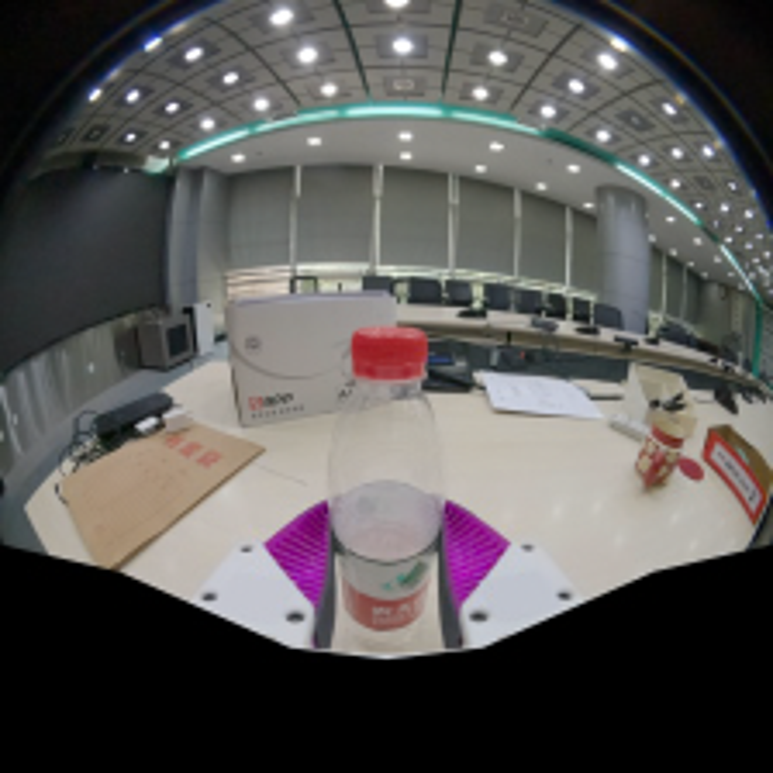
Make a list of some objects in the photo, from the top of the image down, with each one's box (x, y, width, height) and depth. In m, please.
- black office chair: [407, 276, 35, 28], 4.524 m
- black office chair: [362, 276, 31, 17], 4.527 m
- black office chair: [290, 276, 27, 17], 4.605 m
- black office chair: [445, 280, 28, 27], 4.728 m
- black office chair: [483, 283, 28, 28], 4.597 m
- white box: [224, 290, 173, 134], 0.499 m
- black office chair: [514, 290, 31, 24], 4.901 m
- black office chair: [545, 293, 21, 28], 5.093 m
- black office chair: [573, 297, 17, 27], 5.112 m
- black office chair: [594, 304, 31, 27], 2.816 m
- white paper sheet: [483, 373, 121, 45], 0.662 m

